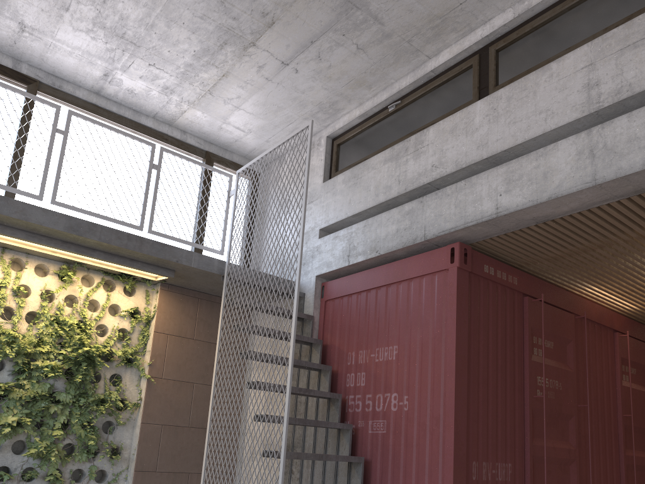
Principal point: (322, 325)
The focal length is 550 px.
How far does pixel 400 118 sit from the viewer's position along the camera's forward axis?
5.71 metres

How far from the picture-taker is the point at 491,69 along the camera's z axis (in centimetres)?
481

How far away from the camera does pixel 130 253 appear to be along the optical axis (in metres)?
5.38

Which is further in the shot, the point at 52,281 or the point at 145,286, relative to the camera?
the point at 145,286

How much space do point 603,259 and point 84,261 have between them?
199 inches

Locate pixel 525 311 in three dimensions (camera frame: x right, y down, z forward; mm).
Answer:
(1956, -138, 5335)

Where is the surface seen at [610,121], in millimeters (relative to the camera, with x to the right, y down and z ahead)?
(1965, -1393, 3774)

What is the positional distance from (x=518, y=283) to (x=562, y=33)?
2122mm

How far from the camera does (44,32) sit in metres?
5.38

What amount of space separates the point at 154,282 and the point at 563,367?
4529mm

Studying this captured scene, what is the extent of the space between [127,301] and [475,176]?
3935 mm

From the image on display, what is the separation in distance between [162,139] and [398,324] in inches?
151

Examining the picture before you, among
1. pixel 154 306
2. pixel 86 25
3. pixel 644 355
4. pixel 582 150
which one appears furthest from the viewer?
pixel 644 355

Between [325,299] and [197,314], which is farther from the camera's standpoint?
[197,314]

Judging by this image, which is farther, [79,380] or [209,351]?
[209,351]

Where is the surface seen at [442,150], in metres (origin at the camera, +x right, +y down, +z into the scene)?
(1.08, -1.58, 4.99)

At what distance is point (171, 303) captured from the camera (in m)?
6.32

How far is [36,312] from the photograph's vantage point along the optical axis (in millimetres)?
5628

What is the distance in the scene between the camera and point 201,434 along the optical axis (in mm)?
6351

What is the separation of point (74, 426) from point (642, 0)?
20.0 feet

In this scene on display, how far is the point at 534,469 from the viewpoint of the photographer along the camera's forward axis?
508cm

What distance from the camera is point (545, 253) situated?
5059 millimetres

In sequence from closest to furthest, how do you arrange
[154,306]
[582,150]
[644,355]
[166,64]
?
[582,150], [166,64], [154,306], [644,355]
